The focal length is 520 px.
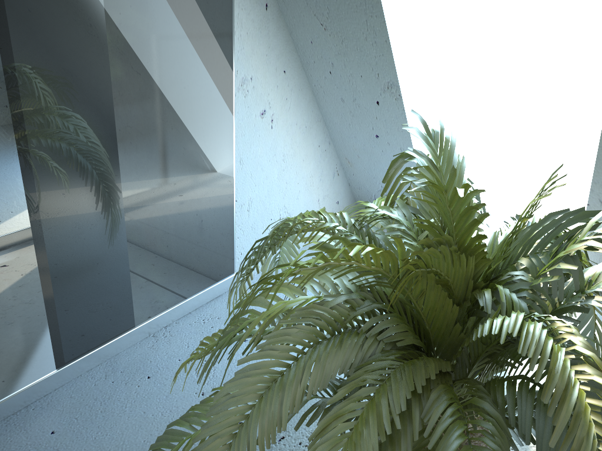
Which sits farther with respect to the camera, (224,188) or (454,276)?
(224,188)

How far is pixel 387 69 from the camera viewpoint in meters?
1.84

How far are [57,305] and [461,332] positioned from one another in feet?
3.54

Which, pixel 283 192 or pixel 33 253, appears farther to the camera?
pixel 283 192

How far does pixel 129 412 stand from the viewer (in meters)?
1.45

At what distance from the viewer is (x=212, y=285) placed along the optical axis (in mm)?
1986

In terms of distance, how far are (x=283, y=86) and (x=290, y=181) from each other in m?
0.41

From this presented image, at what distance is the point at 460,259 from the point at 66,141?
3.39 ft

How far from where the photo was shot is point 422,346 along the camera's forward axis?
95 centimetres

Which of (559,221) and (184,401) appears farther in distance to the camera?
(184,401)

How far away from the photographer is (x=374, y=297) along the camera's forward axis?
3.08 feet

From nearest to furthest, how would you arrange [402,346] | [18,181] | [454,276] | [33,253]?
[454,276] < [402,346] < [18,181] < [33,253]

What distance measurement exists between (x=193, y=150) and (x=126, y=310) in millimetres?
563

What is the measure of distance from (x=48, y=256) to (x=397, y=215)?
95 cm

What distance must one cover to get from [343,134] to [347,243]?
161cm

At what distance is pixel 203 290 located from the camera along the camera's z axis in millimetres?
1948

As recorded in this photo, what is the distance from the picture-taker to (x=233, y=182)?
1.93 meters

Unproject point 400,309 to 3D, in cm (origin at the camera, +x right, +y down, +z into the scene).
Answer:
(18, 15, 96)

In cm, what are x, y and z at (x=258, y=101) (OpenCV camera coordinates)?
(-15, -46, 192)

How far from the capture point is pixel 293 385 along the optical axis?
826 mm

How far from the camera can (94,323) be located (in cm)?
158

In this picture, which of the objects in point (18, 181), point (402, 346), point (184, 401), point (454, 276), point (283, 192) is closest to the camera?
point (454, 276)

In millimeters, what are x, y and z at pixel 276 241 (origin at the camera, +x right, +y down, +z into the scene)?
(-50, 33, 1074)
